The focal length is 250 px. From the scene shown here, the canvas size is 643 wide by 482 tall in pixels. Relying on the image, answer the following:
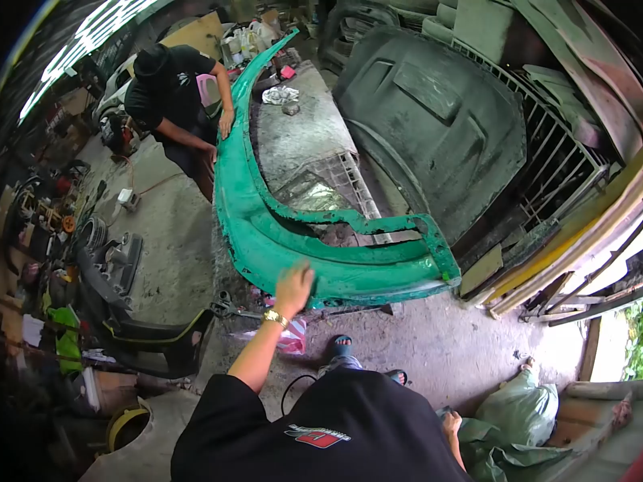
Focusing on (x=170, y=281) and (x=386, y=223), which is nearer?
(x=386, y=223)

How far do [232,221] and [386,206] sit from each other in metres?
1.243

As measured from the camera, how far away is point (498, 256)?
1092 mm

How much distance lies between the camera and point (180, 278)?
1.837 metres

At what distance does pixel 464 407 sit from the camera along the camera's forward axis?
1056 mm

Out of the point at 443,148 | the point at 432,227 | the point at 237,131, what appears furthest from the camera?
the point at 443,148

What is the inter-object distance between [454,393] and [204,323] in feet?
5.350

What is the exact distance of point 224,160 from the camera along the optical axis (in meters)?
1.112

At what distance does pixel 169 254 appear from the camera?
206.2 cm

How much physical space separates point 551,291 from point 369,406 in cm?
145.0

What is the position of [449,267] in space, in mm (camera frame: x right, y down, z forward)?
(238, 49, 414)

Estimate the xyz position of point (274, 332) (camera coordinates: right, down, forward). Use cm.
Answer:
(-10.2, 19.1, 49.0)

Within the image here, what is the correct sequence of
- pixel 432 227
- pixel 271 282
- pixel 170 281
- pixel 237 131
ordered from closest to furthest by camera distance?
pixel 432 227 → pixel 271 282 → pixel 237 131 → pixel 170 281

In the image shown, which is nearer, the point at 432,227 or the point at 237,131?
the point at 432,227

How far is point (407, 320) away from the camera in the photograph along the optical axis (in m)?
1.376

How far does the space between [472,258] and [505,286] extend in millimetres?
277

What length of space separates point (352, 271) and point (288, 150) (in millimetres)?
723

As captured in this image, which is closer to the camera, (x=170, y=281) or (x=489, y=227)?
(x=489, y=227)

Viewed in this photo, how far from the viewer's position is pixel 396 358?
1.292m

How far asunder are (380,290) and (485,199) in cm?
94.9

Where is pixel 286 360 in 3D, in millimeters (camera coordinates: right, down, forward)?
(-235, 748, 1417)

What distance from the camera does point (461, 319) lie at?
1299 mm

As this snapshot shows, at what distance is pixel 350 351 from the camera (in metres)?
1.348
